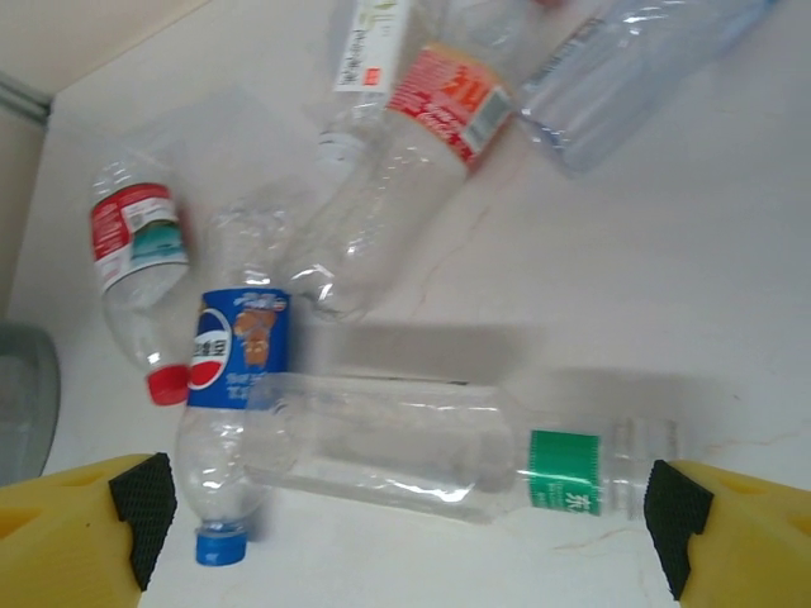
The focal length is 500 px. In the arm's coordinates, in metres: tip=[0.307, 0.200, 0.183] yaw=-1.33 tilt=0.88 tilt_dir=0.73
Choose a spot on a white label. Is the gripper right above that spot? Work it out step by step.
White label: pixel (370, 62)
Where the gripper would land: (560, 465)
Error right in the picture ≈ -0.095 m
Error up in the picture ≈ 0.232 m
Picture right, in the arm's axes = (cos(yaw), sin(yaw)) = (cos(-1.33), sin(-1.33)) = (0.238, -0.971)
Picture up, in the arm's axes = (-sin(yaw), cos(yaw)) = (0.971, 0.238)
Move = error right × picture right + error up × picture up = -0.095 × (0.238, -0.971) + 0.232 × (0.971, 0.238) = (0.203, 0.147) m
New position = tip + move = (0.307, 0.200) + (0.203, 0.147) = (0.510, 0.347) m
Distance to move = √(0.203² + 0.147²) = 0.251 m
Lined up (within 0.02 m)? 0.251 ≥ 0.02, so no
